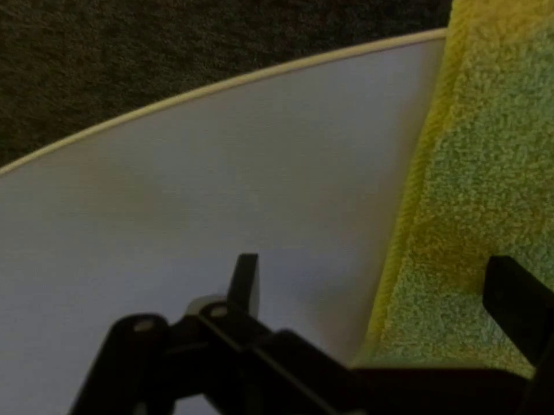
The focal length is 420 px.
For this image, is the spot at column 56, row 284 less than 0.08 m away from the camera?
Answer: No.
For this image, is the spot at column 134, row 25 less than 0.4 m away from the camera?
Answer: No.
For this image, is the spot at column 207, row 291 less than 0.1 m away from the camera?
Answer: No.
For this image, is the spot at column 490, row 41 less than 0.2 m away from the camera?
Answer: Yes.
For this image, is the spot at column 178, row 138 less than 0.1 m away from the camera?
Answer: No.
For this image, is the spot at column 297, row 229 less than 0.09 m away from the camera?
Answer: No.
